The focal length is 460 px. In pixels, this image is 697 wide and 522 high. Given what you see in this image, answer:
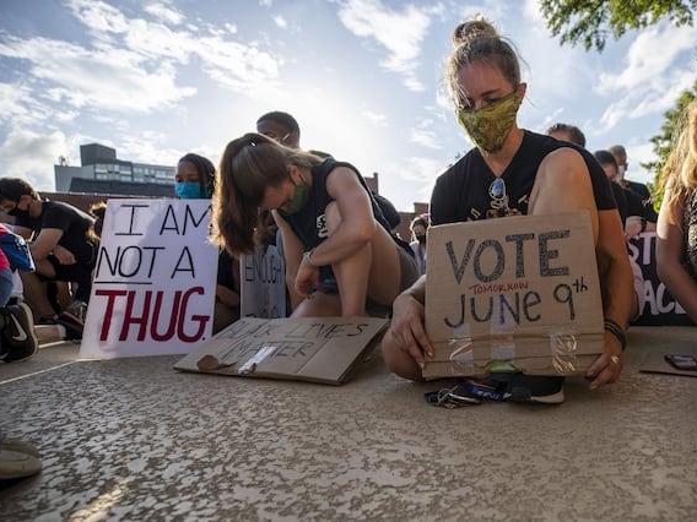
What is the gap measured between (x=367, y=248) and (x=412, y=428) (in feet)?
3.49

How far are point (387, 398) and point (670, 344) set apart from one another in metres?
1.41

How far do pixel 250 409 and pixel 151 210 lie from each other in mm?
1596

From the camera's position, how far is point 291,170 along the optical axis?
205 cm

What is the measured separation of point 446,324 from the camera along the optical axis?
123cm

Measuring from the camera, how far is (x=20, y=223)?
368 cm

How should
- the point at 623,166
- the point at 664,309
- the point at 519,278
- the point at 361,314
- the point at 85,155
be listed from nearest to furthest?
the point at 519,278 → the point at 361,314 → the point at 664,309 → the point at 623,166 → the point at 85,155

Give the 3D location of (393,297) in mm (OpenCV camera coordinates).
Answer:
(225, 182, 2288)

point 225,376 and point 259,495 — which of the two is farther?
point 225,376

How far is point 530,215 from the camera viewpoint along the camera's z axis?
49.7 inches

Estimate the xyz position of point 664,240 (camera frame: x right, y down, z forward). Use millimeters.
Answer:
(1140, -73, 1638)

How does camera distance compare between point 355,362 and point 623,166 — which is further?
point 623,166

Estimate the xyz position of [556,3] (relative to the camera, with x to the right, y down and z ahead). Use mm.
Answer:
(4656, -5780, 10177)

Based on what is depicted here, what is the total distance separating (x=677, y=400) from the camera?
45.8 inches

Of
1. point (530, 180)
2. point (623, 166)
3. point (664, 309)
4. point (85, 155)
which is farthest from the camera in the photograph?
point (85, 155)

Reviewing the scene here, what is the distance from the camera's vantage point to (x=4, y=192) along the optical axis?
3527 mm

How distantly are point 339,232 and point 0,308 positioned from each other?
1.67 m

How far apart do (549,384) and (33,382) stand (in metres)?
1.74

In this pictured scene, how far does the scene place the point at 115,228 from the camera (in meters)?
2.43

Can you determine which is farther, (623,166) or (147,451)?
(623,166)

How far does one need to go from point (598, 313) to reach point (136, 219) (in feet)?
7.27

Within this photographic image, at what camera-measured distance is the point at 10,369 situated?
1967mm

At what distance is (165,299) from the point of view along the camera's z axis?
7.49 ft
